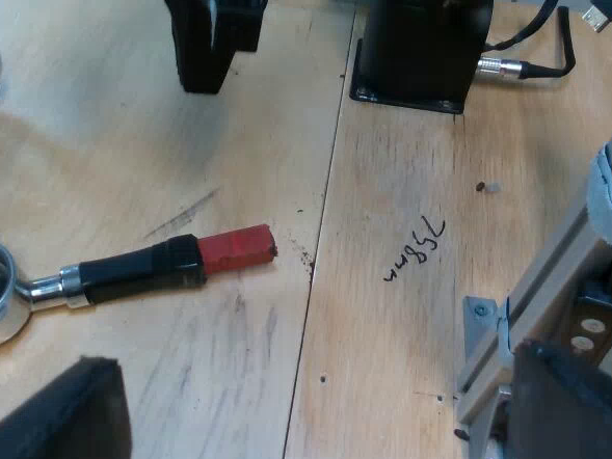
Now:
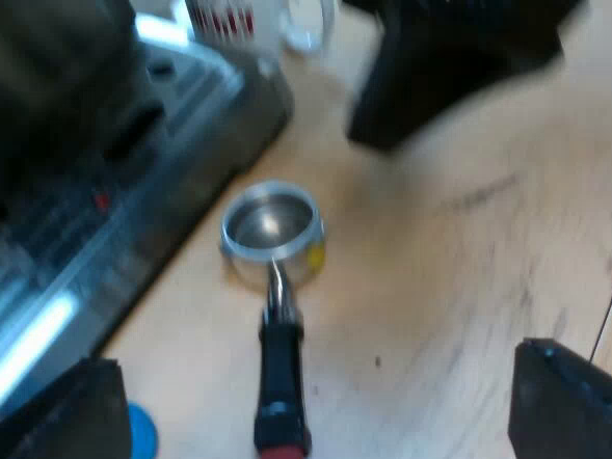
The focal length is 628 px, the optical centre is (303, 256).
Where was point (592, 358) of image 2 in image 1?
[302, 344]
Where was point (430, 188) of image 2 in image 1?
[136, 217]
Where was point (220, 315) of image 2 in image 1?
out of view
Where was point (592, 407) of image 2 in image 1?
on the gripper
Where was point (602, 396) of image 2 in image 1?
on the gripper
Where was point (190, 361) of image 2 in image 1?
out of view
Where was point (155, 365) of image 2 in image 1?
out of view
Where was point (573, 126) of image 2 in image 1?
[255, 138]
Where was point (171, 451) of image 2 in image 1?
out of view
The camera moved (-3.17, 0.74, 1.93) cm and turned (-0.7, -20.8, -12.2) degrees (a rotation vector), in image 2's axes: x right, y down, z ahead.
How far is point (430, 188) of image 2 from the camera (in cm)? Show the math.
Match in image 1: (136, 217)
Lens distortion: small
Without the rotation = (136, 217) rotated by (0.7, 20.8, 12.2) degrees = (379, 201)
Disparity in x = 379 - 430 = -51 px
Pixels from centre = 379 - 303 = 76 px
Depth = (focal length * move right - pixels from centre * move ahead) / disparity = (628 * (-3.17) - 76 * 1.93) / (-51) = (-1990.76 - 146.68) / (-51) = -2137.44 / (-51) = 41.9 cm
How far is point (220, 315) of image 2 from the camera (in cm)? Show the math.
Match in image 1: out of view, so can't triangulate
Depth by eye ≈ 38.3 cm
